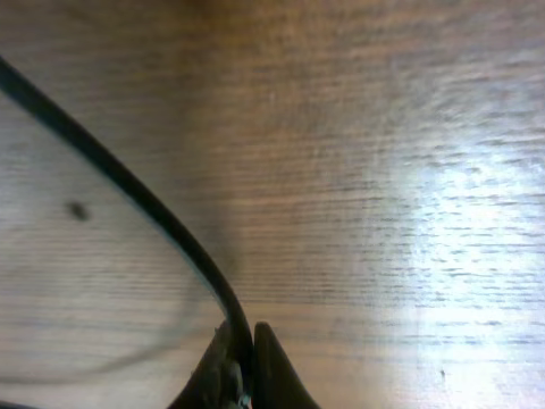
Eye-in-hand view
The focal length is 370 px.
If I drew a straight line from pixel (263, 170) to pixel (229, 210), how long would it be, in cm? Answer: Around 1.3 cm, point to point.
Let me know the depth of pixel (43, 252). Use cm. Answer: The depth is 8.9 cm.
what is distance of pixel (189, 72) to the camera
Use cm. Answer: It's 6.1 cm away.
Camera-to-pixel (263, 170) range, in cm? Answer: 7.2 cm.
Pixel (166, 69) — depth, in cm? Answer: Pixel (166, 69) sits about 6.1 cm away.
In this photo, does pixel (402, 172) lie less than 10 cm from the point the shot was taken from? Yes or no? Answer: Yes
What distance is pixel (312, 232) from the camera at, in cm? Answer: Depth: 8.0 cm.
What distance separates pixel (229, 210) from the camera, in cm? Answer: Approximately 7.8 cm.
